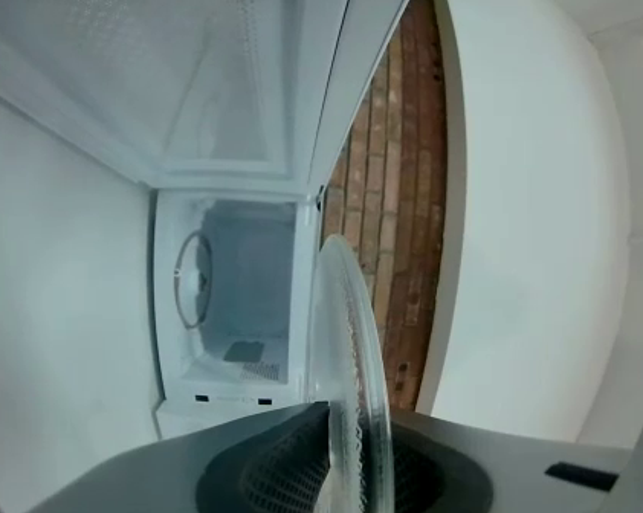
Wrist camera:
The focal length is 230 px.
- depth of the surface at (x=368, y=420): 0.076 metres
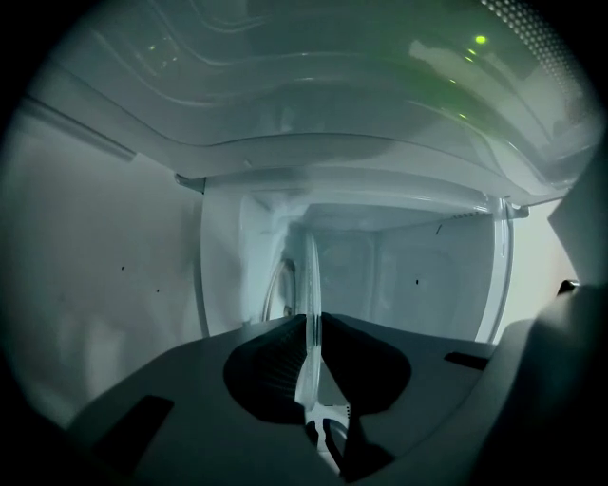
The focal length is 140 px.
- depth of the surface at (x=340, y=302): 0.260 metres
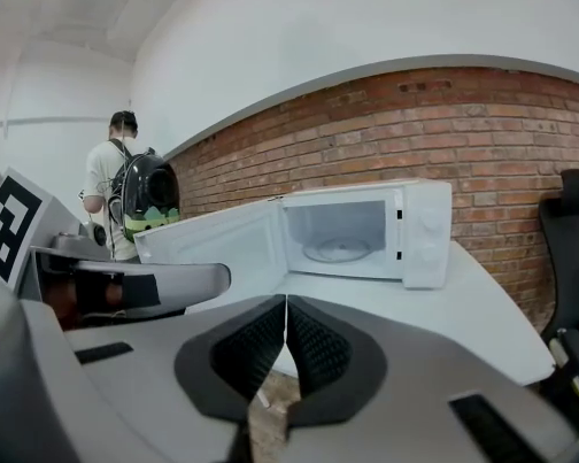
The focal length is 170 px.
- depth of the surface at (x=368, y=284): 0.458 metres
